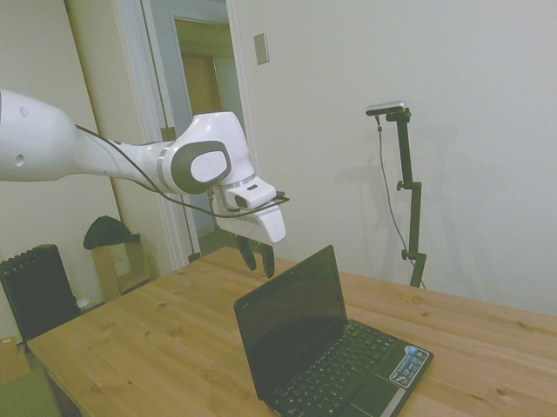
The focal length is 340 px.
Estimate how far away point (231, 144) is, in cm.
60.6
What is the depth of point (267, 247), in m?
0.679
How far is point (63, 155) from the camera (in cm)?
42.5
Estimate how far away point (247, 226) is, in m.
0.671
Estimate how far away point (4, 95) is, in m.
0.392
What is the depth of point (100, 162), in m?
0.556
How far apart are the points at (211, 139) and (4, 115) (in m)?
0.276
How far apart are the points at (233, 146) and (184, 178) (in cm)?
11.5
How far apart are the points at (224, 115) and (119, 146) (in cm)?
18.5
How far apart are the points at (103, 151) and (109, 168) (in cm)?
2.8
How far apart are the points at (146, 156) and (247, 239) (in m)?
0.271
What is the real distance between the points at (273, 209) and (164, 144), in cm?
22.3
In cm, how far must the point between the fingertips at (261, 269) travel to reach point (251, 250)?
4.9
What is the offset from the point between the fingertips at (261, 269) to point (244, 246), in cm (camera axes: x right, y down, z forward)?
-3.6, -5.1, 0.3
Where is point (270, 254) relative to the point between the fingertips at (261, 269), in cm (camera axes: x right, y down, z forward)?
2.0, -4.2, -5.6
